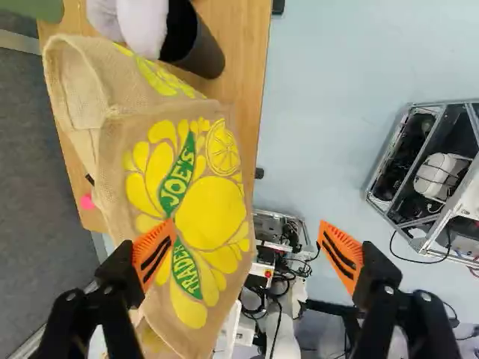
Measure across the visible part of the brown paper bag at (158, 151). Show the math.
Real size ≈ 43.0 cm
Edges: (110, 42), (229, 309)
Size in pixels = √((229 - 110)² + (309 - 42)²) = 292 px
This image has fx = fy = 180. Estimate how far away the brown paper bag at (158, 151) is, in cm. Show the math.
Distance from the camera = focal length · real size / size in pixels = 180 · 43.0 / 292 = 26.5 cm
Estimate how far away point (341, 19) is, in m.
0.858
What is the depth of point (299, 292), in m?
0.873
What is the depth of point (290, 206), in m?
1.240
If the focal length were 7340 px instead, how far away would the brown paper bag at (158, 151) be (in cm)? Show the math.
Distance from the camera = focal length · real size / size in pixels = 7340 · 43.0 / 292 = 1080.9 cm
